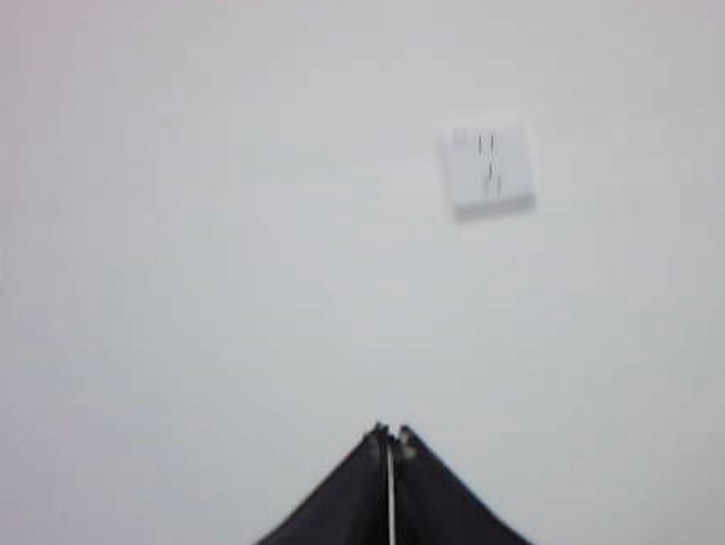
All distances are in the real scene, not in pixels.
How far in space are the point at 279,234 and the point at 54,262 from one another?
0.224m

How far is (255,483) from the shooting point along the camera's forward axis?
787 mm

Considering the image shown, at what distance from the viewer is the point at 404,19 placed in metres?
0.772

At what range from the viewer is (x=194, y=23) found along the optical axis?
778mm

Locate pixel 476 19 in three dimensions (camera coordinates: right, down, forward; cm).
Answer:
(11.2, -24.7, 77.0)

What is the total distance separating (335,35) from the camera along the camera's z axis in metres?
0.775

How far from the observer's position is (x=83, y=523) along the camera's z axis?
2.601ft

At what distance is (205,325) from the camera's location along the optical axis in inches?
30.87

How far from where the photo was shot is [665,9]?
763 mm

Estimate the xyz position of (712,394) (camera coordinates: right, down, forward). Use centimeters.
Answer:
(35.2, 12.3, 77.3)

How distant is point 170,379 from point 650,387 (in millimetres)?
481

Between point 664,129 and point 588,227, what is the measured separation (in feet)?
0.395

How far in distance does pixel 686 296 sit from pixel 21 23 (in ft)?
2.319

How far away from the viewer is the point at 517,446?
780mm

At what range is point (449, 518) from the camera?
0.316ft

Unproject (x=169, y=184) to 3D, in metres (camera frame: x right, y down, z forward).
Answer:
(-0.191, -0.086, 0.782)

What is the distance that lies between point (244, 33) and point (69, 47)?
0.561 ft

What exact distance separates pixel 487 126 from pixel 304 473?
0.391 m
